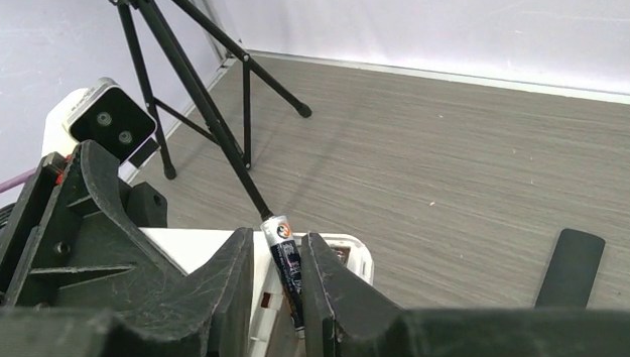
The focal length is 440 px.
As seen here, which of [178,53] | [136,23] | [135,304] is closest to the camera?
[135,304]

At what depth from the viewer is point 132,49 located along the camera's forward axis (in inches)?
19.42

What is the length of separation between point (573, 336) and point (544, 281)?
1.505ft

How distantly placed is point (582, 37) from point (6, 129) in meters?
0.778

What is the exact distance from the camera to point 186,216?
0.625 meters

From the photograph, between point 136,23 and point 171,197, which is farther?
point 136,23

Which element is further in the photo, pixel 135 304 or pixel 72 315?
pixel 135 304

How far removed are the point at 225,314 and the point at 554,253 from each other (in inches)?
17.87

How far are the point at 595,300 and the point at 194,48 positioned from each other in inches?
29.90

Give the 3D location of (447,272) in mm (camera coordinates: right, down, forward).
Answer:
(140, 101, 472)

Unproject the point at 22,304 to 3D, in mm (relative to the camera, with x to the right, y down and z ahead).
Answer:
(-121, 52, 169)

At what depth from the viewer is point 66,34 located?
2.106ft

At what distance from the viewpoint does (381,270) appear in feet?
1.615

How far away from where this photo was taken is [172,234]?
18.7cm

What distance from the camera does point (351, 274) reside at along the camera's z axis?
103 millimetres

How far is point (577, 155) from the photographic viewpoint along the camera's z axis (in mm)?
523

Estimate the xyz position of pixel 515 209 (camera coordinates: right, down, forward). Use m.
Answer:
(0.222, 0.035, 0.499)

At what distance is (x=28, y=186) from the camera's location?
0.209 m

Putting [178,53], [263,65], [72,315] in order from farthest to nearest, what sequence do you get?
[263,65], [178,53], [72,315]

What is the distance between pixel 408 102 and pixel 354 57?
16.0 centimetres

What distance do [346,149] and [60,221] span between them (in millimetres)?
464

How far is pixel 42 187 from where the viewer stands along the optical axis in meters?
0.209
